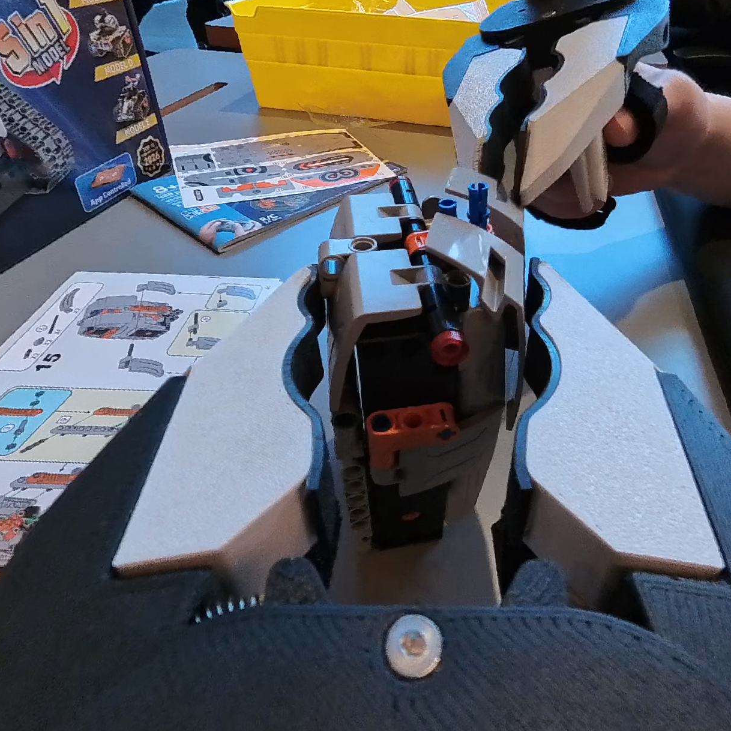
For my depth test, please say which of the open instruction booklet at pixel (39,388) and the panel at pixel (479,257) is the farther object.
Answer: The open instruction booklet, by depth.
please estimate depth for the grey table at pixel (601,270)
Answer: The grey table at pixel (601,270) sits about 30 centimeters away.
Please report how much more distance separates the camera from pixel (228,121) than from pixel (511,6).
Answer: About 30 centimeters further away.
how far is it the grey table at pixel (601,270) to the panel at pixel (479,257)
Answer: roughly 23 centimeters
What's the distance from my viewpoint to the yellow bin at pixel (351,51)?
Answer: Estimated at 46 centimeters.
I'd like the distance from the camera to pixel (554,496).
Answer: Estimated at 7 centimeters.
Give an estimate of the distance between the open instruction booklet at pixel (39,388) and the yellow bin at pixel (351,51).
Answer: It comes to 41 centimeters.
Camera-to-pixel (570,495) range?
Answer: Roughly 7 centimeters.
